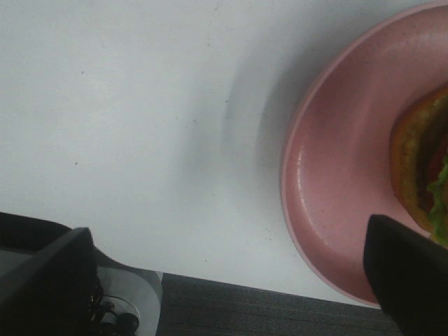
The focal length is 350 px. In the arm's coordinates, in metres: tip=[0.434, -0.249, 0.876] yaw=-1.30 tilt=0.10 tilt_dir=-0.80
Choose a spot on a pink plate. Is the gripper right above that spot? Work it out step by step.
Pink plate: pixel (336, 190)
Spot straight below the gripper: (204, 147)
Error right in the image ≈ 0.092 m
Error up in the image ≈ -0.032 m
Image right, in the arm's axes = (cos(yaw), sin(yaw)) = (cos(-1.30), sin(-1.30)) = (0.267, -0.964)
Image up, in the arm's axes = (-sin(yaw), cos(yaw)) = (0.964, 0.267)
Move = error right * image right + error up * image up = 0.092 * (0.267, -0.964) + (-0.032) * (0.964, 0.267) = (-0.006, -0.097) m
Goal = tip + move = (0.434, -0.249) + (-0.006, -0.097) = (0.428, -0.346) m
Length of the move = sqrt((-0.006)^2 + (-0.097)^2) = 0.097 m
Lined up (within 0.02 m)? 0.097 >= 0.02, so no
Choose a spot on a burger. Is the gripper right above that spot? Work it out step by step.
Burger: pixel (419, 164)
Spot straight below the gripper: (204, 147)
Error right in the image ≈ 0.141 m
Error up in the image ≈ -0.009 m
Image right, in the arm's axes = (cos(yaw), sin(yaw)) = (cos(-1.30), sin(-1.30)) = (0.267, -0.964)
Image up, in the arm's axes = (-sin(yaw), cos(yaw)) = (0.964, 0.267)
Move = error right * image right + error up * image up = 0.141 * (0.267, -0.964) + (-0.009) * (0.964, 0.267) = (0.029, -0.138) m
Goal = tip + move = (0.434, -0.249) + (0.029, -0.138) = (0.463, -0.387) m
Length of the move = sqrt(0.029^2 + (-0.138)^2) = 0.141 m
Lined up (within 0.02 m)? 0.141 >= 0.02, so no
